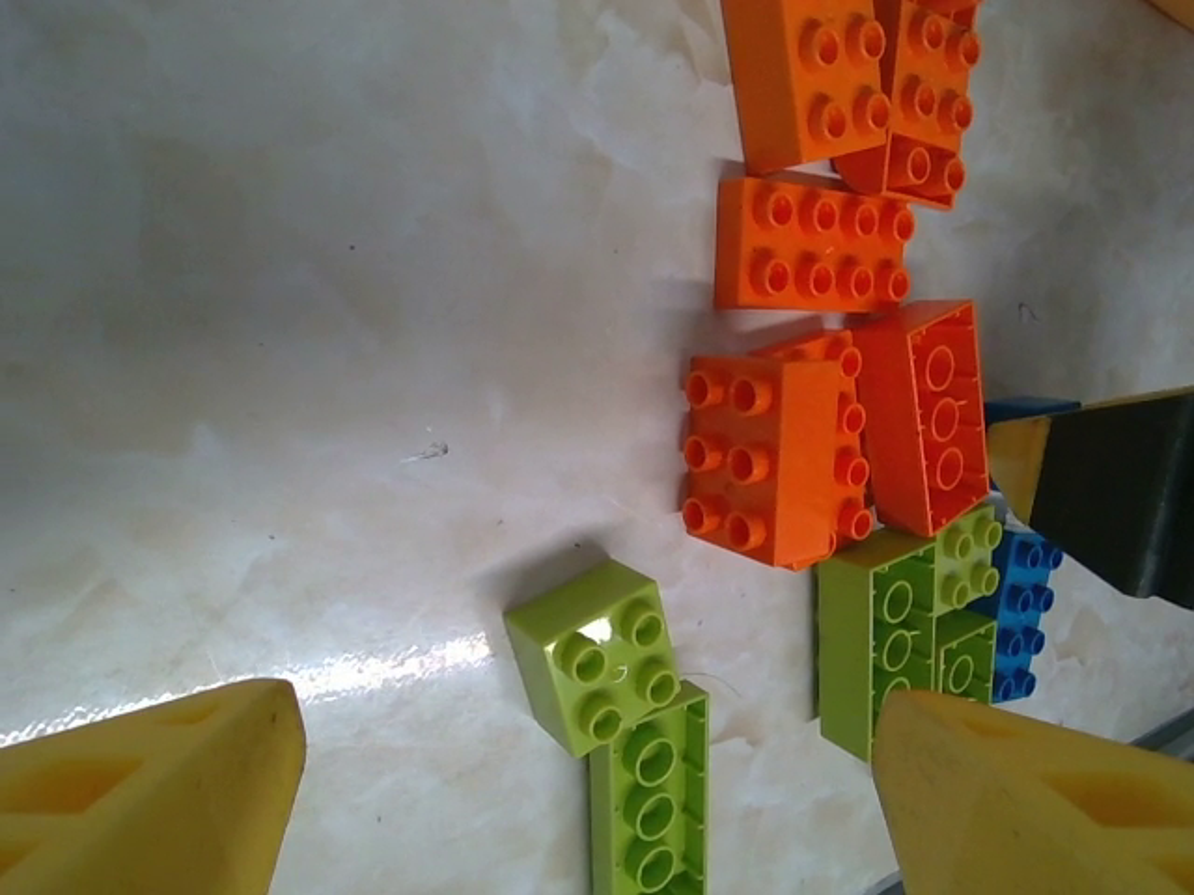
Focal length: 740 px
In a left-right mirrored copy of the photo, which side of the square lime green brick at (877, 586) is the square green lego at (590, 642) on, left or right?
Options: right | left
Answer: right
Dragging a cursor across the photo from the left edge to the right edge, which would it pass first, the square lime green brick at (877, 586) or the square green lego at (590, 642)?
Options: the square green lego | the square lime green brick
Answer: the square green lego
